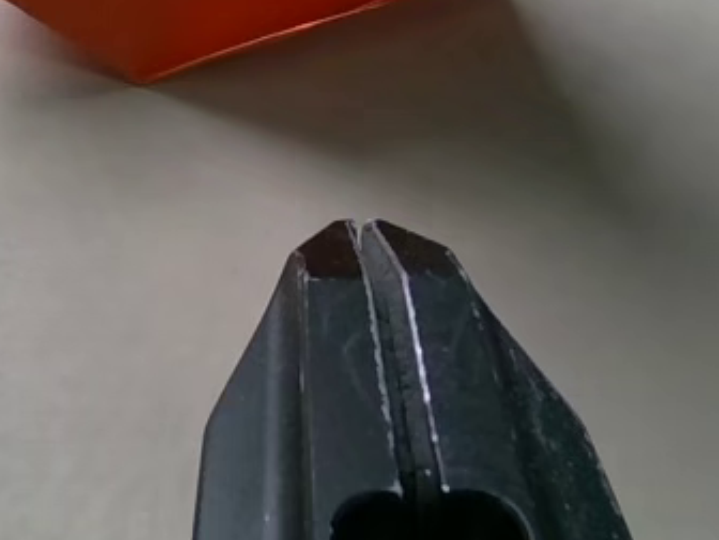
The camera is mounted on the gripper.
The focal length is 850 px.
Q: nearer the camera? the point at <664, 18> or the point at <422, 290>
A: The point at <422, 290>, I think.
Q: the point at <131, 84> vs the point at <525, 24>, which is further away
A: That's the point at <525, 24>.
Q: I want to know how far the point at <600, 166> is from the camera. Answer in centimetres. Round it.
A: 18 centimetres, roughly.
